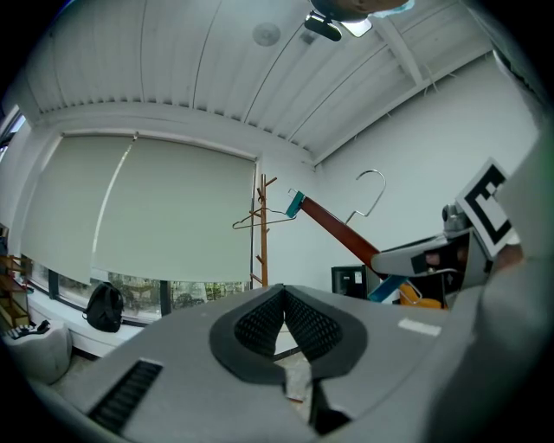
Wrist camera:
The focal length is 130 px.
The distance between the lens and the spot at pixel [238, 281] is 131cm.
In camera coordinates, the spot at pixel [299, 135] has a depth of 180cm.
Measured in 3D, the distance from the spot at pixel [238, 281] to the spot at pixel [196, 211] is 89cm.
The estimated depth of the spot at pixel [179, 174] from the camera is 125cm.
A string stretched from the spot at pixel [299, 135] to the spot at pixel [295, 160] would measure 40cm.
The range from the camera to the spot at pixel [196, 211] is 127cm.
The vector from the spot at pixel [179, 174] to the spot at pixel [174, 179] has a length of 9cm.
